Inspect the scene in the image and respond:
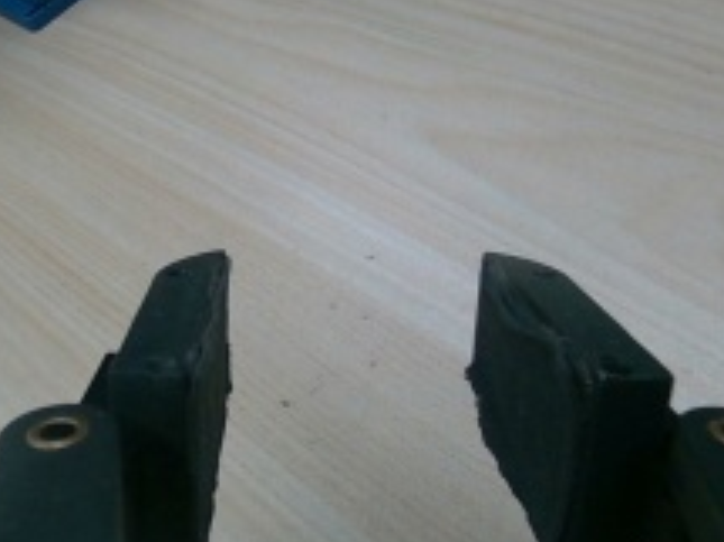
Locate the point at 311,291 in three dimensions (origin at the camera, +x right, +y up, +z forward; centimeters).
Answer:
(-1.3, -0.5, 18.5)

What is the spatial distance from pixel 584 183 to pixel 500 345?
0.378ft

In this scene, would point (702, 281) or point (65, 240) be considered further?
point (65, 240)

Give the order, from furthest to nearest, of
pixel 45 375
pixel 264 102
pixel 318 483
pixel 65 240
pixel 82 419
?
pixel 264 102, pixel 65 240, pixel 45 375, pixel 318 483, pixel 82 419

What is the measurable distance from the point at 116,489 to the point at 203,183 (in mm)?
160

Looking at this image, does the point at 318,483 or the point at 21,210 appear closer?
the point at 318,483

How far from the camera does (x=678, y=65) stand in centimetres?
21.3

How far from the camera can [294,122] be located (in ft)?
0.727

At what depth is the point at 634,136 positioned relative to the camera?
20.0 centimetres

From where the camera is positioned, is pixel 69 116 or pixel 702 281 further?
pixel 69 116

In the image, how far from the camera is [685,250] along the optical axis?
178 mm

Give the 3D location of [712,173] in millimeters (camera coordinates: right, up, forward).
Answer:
(86, 24, 190)

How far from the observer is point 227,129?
22.4cm

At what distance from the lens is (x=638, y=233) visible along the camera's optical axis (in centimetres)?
18.2

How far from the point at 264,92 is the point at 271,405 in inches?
4.30

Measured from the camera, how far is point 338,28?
0.245 metres

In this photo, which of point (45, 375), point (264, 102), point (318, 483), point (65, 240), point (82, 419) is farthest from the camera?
point (264, 102)

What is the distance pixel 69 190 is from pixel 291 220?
0.074 metres

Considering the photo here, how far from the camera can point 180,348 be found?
0.244ft

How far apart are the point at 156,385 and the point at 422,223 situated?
0.424 ft

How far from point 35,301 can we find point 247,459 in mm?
80

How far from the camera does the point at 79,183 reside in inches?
8.63

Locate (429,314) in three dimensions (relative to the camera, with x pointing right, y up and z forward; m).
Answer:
(0.015, -0.010, 0.177)
